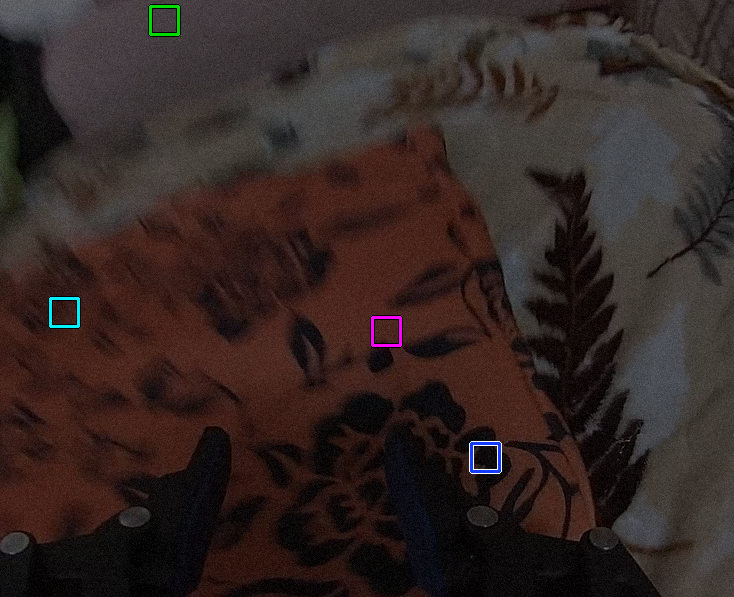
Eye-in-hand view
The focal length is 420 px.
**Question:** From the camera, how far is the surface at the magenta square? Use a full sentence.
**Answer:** The distance between the lens and the surface at the magenta square is 160 mm.

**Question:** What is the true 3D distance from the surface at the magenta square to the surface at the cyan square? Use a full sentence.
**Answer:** Measured point to point, the surface at the magenta square and the surface at the cyan square are 227 mm apart.

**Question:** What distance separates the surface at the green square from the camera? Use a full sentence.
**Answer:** The surface at the green square is at a depth of 356 mm.

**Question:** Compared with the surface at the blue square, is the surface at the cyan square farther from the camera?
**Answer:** yes

